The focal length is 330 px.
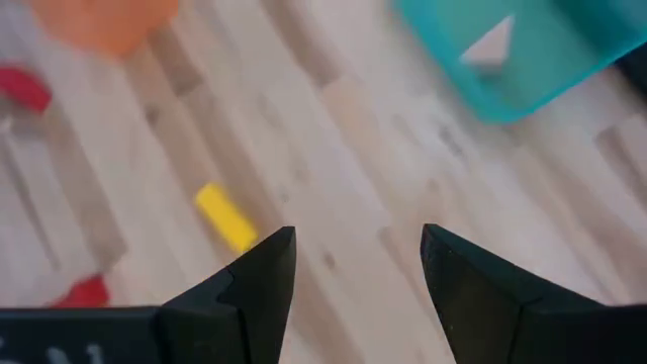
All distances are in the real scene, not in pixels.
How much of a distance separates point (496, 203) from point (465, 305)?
239 millimetres

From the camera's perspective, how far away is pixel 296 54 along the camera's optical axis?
33.2cm

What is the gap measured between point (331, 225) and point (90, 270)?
10.99 inches

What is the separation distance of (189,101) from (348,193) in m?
0.200

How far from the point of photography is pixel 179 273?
0.341 meters

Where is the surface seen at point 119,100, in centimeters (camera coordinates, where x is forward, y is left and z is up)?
(37.2, 23.9, 9.7)

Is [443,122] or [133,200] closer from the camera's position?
[443,122]

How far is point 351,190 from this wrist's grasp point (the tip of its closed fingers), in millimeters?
203

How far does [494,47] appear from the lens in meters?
0.266

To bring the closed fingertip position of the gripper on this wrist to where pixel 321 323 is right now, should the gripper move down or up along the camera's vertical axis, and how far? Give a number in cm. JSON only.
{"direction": "down", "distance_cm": 11.2}

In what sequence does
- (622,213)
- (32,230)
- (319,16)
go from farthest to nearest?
(32,230)
(319,16)
(622,213)

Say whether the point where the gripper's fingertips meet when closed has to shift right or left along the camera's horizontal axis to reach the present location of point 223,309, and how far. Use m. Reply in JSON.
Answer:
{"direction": "left", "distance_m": 0.029}

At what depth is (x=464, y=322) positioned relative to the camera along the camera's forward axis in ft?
0.254

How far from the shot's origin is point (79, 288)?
33.4 cm

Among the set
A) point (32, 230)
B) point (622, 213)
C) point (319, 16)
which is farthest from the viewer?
point (32, 230)

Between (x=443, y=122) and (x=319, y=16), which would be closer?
(x=443, y=122)

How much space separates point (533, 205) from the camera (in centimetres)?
28.0

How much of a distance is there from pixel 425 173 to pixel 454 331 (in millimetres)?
229

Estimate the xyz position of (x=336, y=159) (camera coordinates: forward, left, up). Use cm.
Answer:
(31.6, -0.8, 2.5)

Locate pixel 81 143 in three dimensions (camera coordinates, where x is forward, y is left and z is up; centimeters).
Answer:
(37.8, 28.8, 4.9)

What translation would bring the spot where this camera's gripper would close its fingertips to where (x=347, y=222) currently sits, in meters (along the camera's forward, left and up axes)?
(0.201, -0.008, -0.017)

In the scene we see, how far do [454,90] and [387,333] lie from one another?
23.0 cm

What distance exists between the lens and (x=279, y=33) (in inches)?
13.28

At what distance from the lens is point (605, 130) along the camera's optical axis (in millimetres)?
273

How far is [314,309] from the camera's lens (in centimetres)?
31.0

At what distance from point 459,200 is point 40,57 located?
51.5 cm

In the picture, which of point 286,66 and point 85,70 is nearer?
point 286,66
